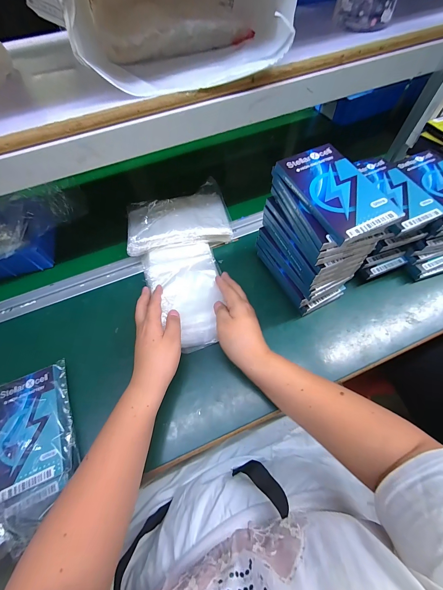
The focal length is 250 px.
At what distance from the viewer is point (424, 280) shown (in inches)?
16.19

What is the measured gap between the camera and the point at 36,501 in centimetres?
28.5

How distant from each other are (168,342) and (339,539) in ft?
0.78

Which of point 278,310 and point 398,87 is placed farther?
point 398,87

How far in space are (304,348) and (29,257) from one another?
1.572 feet

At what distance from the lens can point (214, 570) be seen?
0.20m

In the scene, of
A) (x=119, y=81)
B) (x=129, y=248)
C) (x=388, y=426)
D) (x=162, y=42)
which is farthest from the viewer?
(x=129, y=248)

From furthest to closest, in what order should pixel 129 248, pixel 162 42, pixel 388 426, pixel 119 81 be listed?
pixel 129 248, pixel 162 42, pixel 119 81, pixel 388 426

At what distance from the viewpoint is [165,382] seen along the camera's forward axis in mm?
299

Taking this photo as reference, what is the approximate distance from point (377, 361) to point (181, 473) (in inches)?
13.39

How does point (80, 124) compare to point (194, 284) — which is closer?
point (80, 124)

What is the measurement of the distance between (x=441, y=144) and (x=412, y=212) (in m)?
0.19

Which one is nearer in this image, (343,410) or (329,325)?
(343,410)

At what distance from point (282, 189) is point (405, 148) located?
0.35m

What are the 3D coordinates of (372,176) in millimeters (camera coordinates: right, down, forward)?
(230, -180, 372)

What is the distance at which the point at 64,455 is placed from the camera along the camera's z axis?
298 millimetres

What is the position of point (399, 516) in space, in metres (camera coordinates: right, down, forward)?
(0.137, 0.171, 0.189)

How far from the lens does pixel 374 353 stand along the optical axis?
361mm

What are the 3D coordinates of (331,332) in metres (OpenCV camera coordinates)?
(0.173, 0.059, 0.384)

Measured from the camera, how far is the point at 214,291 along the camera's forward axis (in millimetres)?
398

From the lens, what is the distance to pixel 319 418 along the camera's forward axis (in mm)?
273

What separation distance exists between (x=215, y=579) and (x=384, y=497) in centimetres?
15.3

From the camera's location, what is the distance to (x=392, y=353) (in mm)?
360
